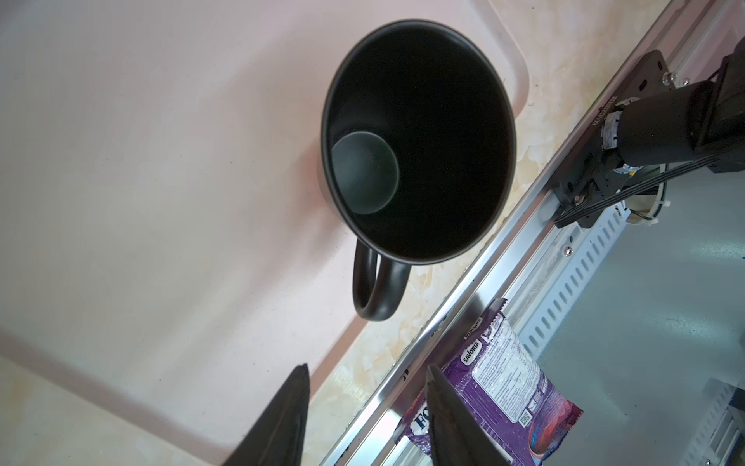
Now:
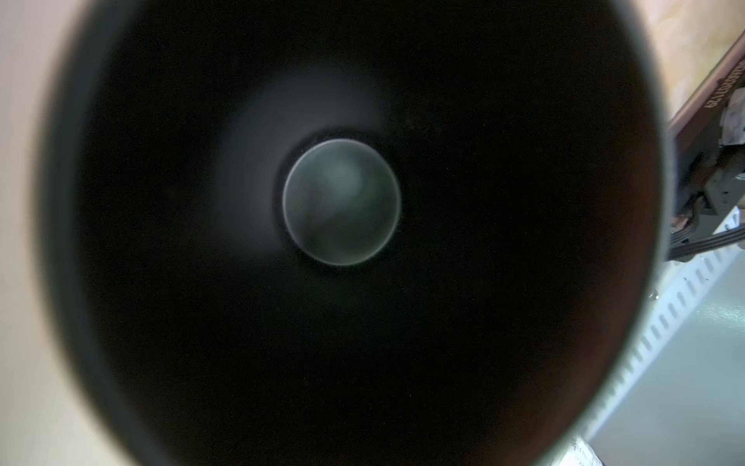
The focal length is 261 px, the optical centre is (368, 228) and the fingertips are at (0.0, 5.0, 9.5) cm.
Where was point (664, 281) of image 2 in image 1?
[575, 242]
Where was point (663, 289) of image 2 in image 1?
[576, 248]
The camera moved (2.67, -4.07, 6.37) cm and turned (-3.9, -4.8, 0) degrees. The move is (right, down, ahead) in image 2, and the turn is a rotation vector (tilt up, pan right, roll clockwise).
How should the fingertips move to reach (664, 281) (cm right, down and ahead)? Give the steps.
Same point in image 1: (575, 242)
Lens distortion: small
With the camera's turn undone = (575, 242) rotated by (3.9, 4.8, 0) degrees = (613, 225)
Parallax in y = 225 - 281 = -56 px
Pixels from centre = 225 - 228 = -3 px
Depth = (focal length · move down - pixels from centre · move ahead) / parallax = (261 · (-4.07) - (-3) · 6.37) / (-56) = (-1062.27 - (-19.11)) / (-56) = -1043.16 / (-56) = 18.6 cm
Right of the camera ≈ 21.2 cm
Down from the camera ≈ 3.5 cm
From the fingertips = (right, down, depth) - fingertips = (21.2, 3.5, 18.6) - (0.0, 5.0, 9.5) = (21.2, -1.5, 9.1) cm
Would closing now pinch that exact spot? no
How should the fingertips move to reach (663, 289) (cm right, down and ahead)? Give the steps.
Same point in image 1: (576, 248)
Lens distortion: small
With the camera's turn undone = (576, 248) rotated by (3.9, 4.8, 0) degrees = (614, 231)
Parallax in y = 231 - 289 = -58 px
Pixels from centre = 231 - 228 = 3 px
Depth = (focal length · move down - pixels from centre · move ahead) / parallax = (261 · (-4.07) - 3 · 6.37) / (-58) = (-1062.27 - 19.11) / (-58) = -1081.38 / (-58) = 18.6 cm
Right of the camera ≈ 21.2 cm
Down from the camera ≈ 4.1 cm
From the fingertips = (right, down, depth) - fingertips = (21.2, 4.1, 18.6) - (0.0, 5.0, 9.5) = (21.2, -0.9, 9.1) cm
Would closing now pinch that exact spot? no
